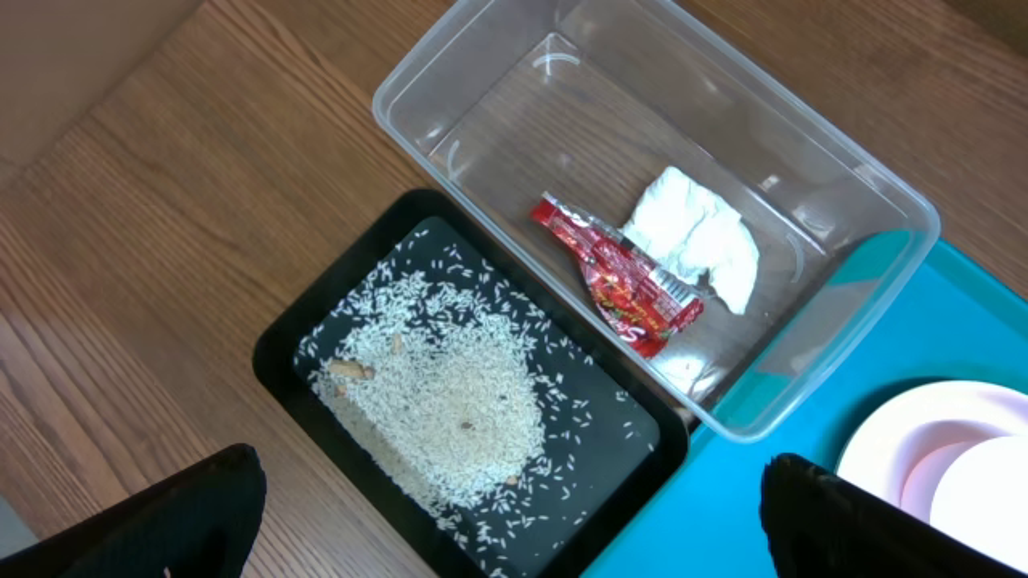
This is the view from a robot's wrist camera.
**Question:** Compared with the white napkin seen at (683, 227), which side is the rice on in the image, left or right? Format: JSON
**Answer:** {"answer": "left"}

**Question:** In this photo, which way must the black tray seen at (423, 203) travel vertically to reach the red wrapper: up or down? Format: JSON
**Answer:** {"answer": "down"}

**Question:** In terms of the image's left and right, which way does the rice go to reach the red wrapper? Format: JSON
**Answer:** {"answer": "right"}

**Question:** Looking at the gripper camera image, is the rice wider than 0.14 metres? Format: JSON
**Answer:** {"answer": true}

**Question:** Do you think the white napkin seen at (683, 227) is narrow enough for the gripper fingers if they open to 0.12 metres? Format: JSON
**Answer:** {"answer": true}

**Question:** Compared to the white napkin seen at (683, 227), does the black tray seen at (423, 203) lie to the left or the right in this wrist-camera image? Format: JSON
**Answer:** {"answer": "left"}

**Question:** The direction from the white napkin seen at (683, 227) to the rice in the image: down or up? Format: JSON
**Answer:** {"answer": "down"}

